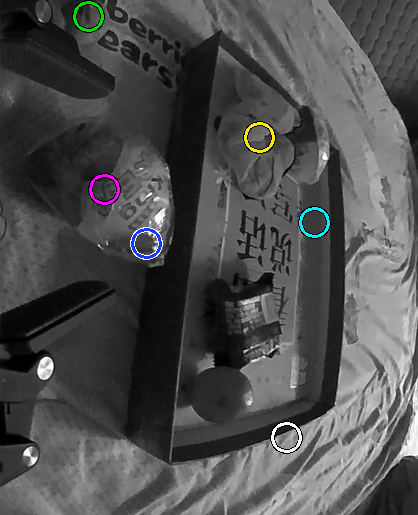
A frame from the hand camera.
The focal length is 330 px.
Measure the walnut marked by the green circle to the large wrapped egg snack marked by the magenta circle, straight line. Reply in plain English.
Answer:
Best guess: 11.2 centimeters.
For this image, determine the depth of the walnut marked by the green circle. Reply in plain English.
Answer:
It's about 13.9 centimeters away.
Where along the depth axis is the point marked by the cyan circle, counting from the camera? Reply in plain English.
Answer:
The point marked by the cyan circle sits about 34.7 centimeters away.
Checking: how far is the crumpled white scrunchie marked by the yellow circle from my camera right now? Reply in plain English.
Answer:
The crumpled white scrunchie marked by the yellow circle sits about 22.5 centimeters away.
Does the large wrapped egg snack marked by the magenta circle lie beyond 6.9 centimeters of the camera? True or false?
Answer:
True.
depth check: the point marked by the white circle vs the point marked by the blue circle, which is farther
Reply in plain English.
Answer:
It would be the point marked by the white circle.
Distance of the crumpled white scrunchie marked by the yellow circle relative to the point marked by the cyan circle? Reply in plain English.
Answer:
~15.4 centimeters
